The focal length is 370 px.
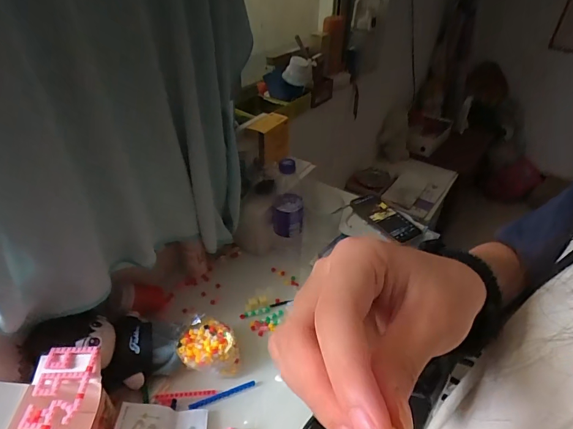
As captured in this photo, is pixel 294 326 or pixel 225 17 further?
pixel 225 17

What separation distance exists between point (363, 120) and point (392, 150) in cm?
24.1

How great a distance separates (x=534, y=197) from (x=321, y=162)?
1.358m

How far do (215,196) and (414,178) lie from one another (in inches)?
45.18

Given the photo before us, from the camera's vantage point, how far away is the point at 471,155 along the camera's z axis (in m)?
1.949

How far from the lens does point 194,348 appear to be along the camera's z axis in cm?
56.9

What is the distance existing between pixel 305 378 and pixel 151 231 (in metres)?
0.515

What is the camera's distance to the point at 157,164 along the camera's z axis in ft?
1.899

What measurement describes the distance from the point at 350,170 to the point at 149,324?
4.803 ft

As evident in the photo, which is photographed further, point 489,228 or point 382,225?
point 489,228

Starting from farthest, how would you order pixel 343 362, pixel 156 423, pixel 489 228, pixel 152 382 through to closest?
pixel 489 228
pixel 152 382
pixel 156 423
pixel 343 362

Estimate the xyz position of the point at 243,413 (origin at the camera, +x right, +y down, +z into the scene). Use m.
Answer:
(-0.064, 0.295, 0.540)

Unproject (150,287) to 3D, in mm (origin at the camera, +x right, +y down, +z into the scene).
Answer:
(-246, 133, 663)

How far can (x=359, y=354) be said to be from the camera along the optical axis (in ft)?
0.412

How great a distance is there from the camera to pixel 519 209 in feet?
6.899

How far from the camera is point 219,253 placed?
0.771 meters

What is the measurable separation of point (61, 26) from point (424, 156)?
162.6cm

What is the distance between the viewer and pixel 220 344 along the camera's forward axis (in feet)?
1.870

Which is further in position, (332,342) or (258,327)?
(258,327)

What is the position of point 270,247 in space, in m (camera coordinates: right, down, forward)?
(-0.034, 0.072, 0.799)

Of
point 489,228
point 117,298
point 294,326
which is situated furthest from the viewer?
point 489,228

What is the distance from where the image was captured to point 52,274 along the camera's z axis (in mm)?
500

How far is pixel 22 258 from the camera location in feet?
1.536
